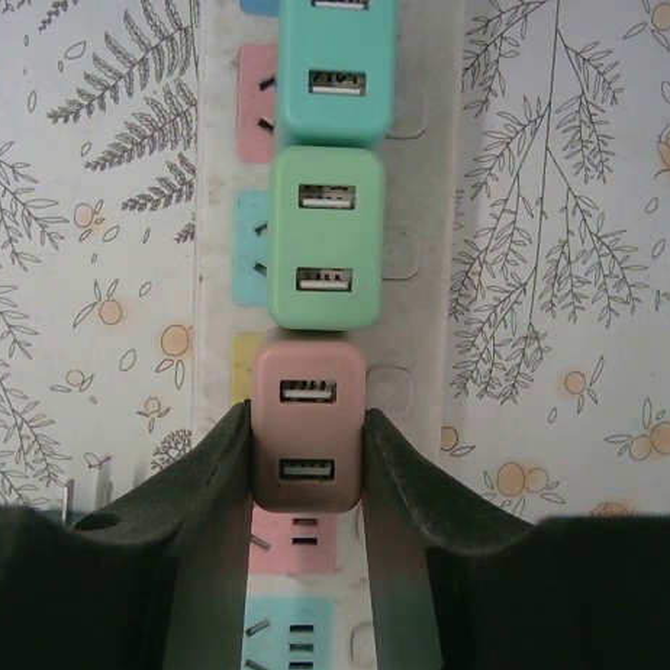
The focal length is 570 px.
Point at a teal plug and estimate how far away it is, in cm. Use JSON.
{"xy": [338, 60], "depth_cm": 12.2}
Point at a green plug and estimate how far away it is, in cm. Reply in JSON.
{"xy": [327, 240], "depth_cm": 12.5}
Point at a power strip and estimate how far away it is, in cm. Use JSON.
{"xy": [428, 190], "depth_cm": 17.1}
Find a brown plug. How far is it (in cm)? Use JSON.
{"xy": [311, 380], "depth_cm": 12.8}
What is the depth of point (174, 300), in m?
0.200
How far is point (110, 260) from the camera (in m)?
0.197
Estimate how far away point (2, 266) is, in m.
0.195
